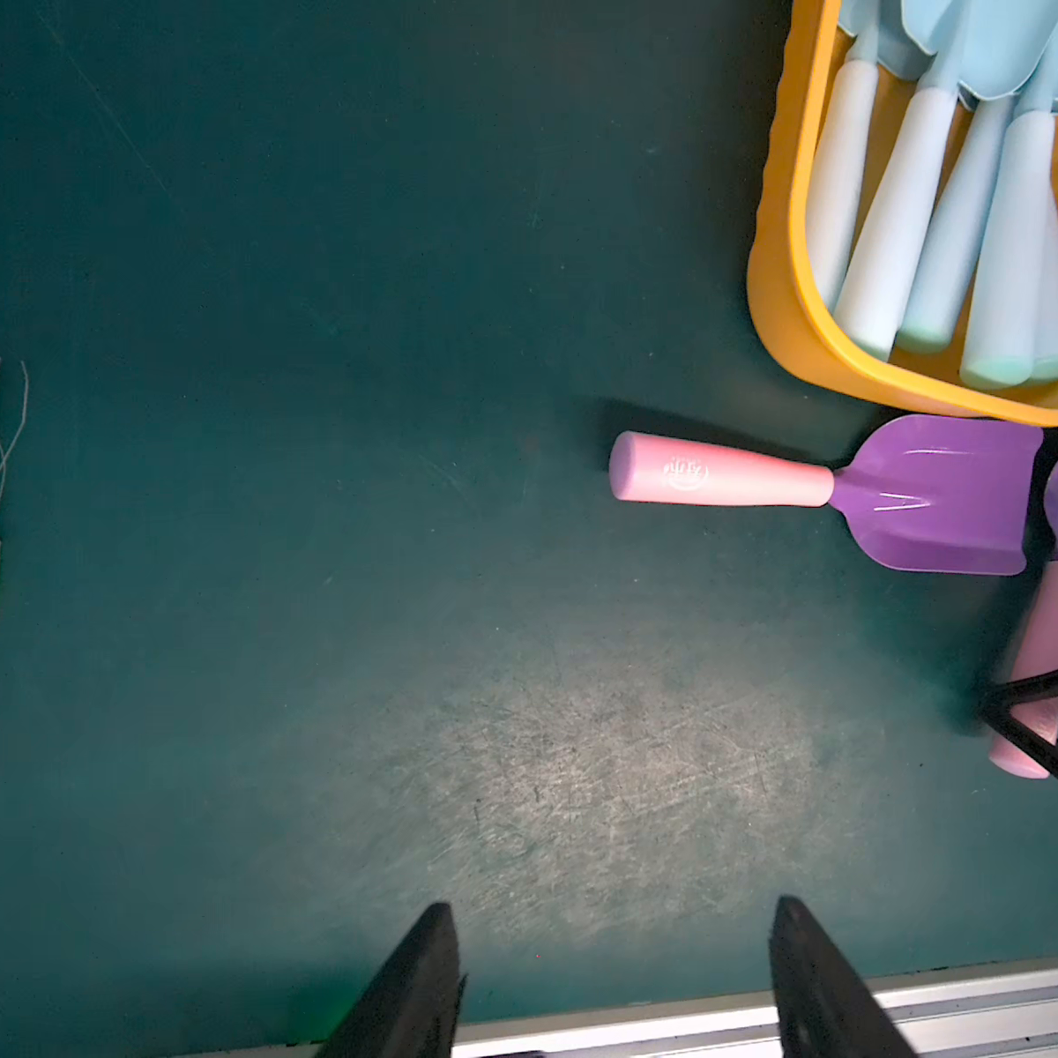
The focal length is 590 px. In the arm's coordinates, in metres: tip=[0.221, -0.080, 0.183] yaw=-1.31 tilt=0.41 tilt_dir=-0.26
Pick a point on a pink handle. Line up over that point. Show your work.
Pink handle: at (657, 468)
Spot straight below the gripper: (535, 629)
Gap right in the picture ≈ 0.047 m
Gap up in the picture ≈ 0.066 m
Picture right, in the arm's axes = (cos(yaw), sin(yaw)) = (cos(-1.31), sin(-1.31)) = (0.258, -0.966)
Picture up, in the arm's axes = (-sin(yaw), cos(yaw)) = (0.966, 0.258)
Move = gap right * picture right + gap up * picture up = 0.047 * (0.258, -0.966) + 0.066 * (0.966, 0.258) = (0.076, -0.028) m
New position = tip + move = (0.221, -0.080) + (0.076, -0.028) = (0.297, -0.108) m
Distance to move = sqrt(0.076^2 + (-0.028)^2) = 0.081 m
Lined up to begin with (within 0.02 m)? 0.081 >= 0.02, so no
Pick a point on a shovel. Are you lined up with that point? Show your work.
Shovel: at (934, 487)
Spot straight below the gripper: (535, 629)
Gap right in the picture ≈ 0.189 m
Gap up in the picture ≈ 0.058 m
Picture right, in the arm's axes = (cos(yaw), sin(yaw)) = (cos(-1.31), sin(-1.31)) = (0.258, -0.966)
Picture up, in the arm's axes = (-sin(yaw), cos(yaw)) = (0.966, 0.258)
Move = gap right * picture right + gap up * picture up = 0.189 * (0.258, -0.966) + 0.058 * (0.966, 0.258) = (0.105, -0.168) m
New position = tip + move = (0.221, -0.080) + (0.105, -0.168) = (0.326, -0.248) m
Distance to move = sqrt(0.105^2 + (-0.168)^2) = 0.198 m
Lined up (within 0.02 m)? 0.198 >= 0.02, so no
